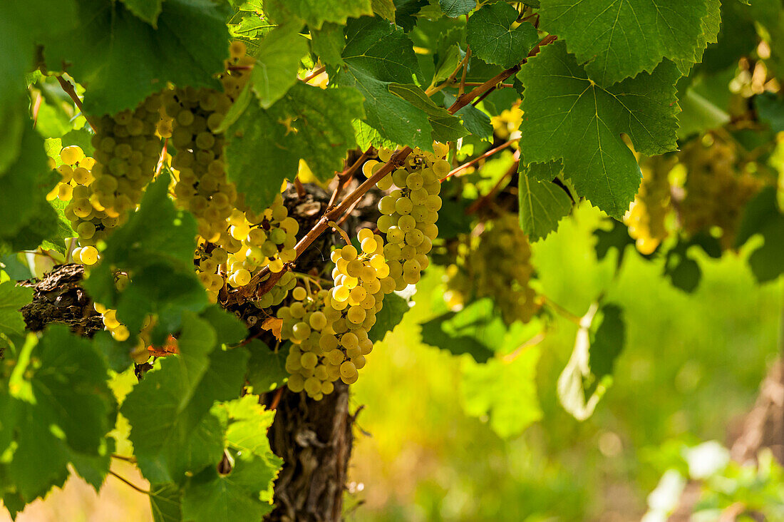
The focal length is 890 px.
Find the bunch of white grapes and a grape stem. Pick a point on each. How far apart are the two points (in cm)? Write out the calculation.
Bunch of white grapes: pixel (336, 319), depth ≈ 71.8 cm
Grape stem: pixel (373, 179), depth ≈ 69.7 cm
Offset across the image ≈ 11.5 cm
Depth offset = 71.8 - 69.7 = 2.1 cm
Total distance = sqrt(offset across the image^2 + depth offset^2) = sqrt(11.5^2 + 2.1^2) = 11.7 cm
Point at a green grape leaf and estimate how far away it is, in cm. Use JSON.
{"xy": [596, 125], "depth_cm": 70.2}
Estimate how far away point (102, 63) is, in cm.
57.7
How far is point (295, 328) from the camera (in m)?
0.724
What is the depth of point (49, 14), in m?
0.518
